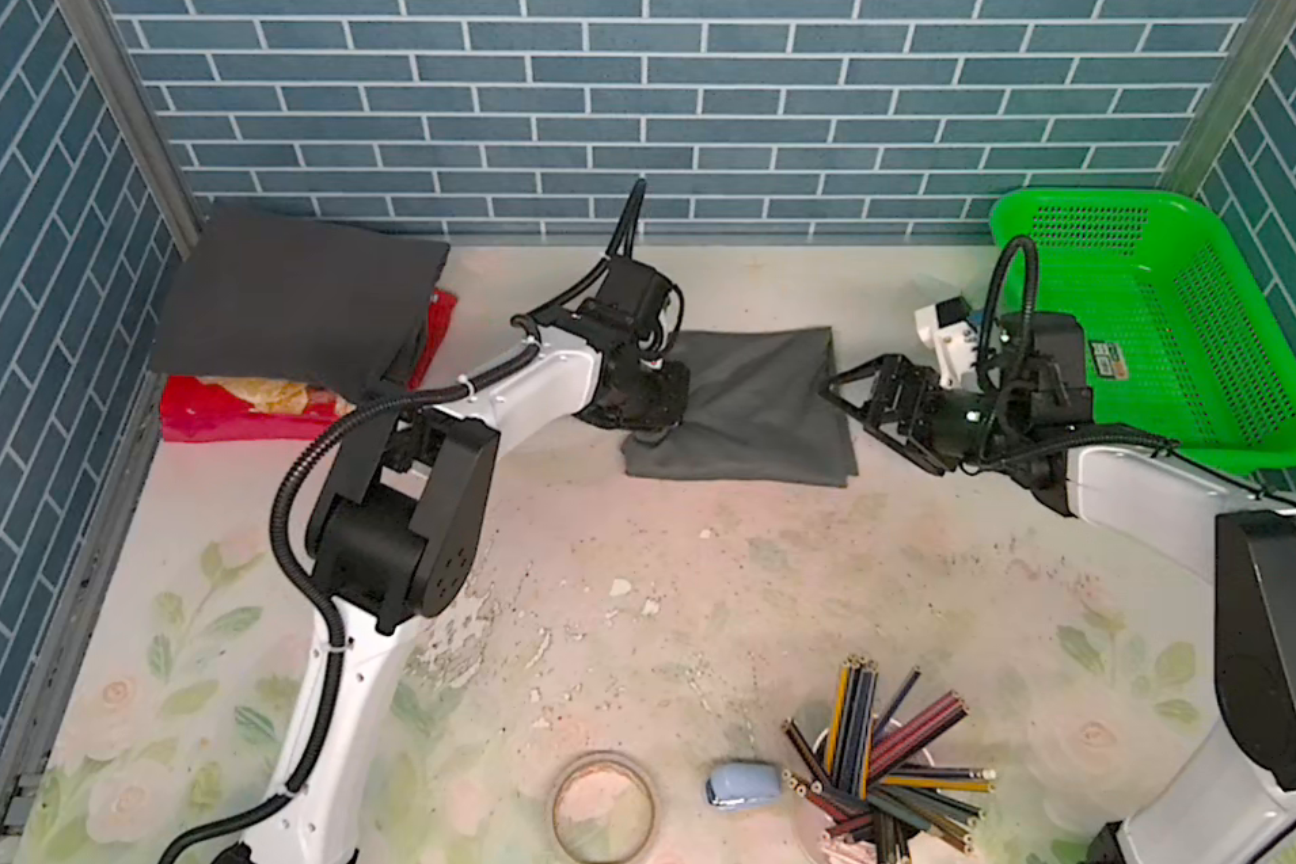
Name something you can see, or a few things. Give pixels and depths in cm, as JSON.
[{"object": "folded dark grey t shirt", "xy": [300, 295], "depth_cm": 101.2}, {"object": "roll of clear tape", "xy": [604, 815], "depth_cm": 81.7}, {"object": "bundle of coloured pencils", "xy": [867, 768], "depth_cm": 75.9}, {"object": "small blue pencil sharpener", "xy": [729, 787], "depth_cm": 79.3}]
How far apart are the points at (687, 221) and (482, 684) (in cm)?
61.6
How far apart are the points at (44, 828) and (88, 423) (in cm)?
39.4
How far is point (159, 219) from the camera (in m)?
1.199
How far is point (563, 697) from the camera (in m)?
0.879
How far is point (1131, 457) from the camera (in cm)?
66.2
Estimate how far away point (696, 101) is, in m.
1.113
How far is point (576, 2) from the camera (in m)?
1.016
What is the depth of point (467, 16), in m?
1.035
